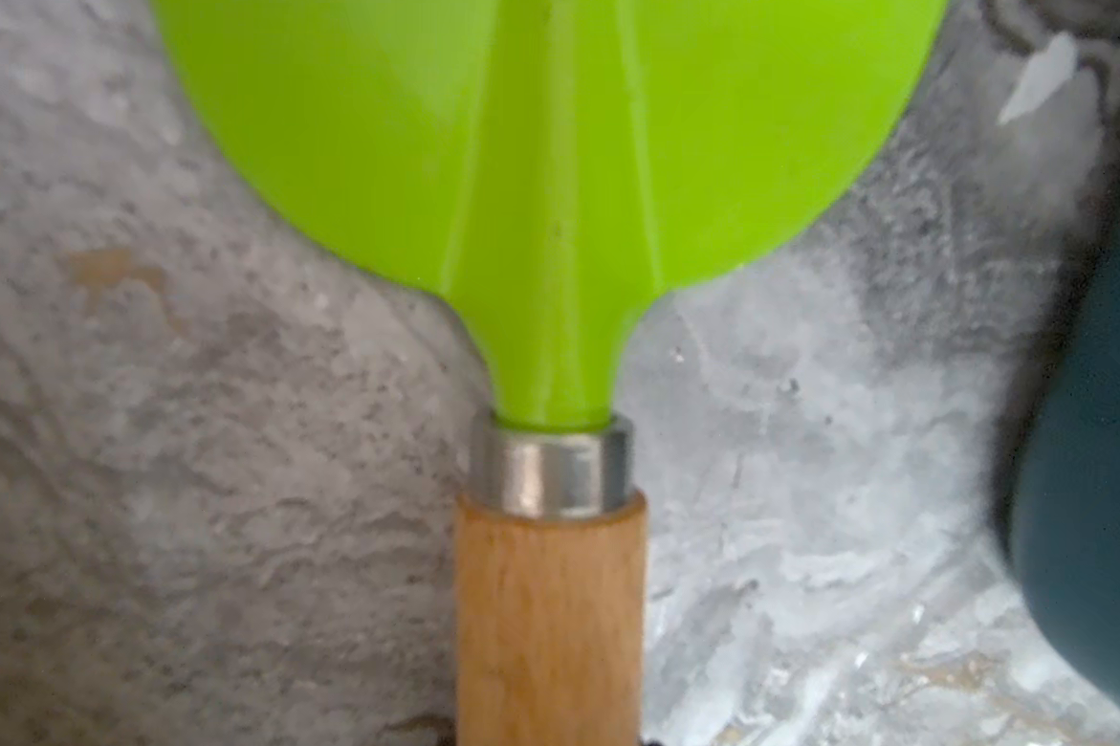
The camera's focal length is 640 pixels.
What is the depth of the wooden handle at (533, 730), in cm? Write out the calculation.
Physical size: about 1.9 cm
Opposite edges: (456, 730), (639, 730)
Apparent size = 639 - 456 = 183 px
Distance from the camera = focal length * physical size / apparent size = 640 * 1.9 / 183 = 6.6 cm
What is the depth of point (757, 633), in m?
0.101
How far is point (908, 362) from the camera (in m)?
0.092
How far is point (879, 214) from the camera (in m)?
0.083
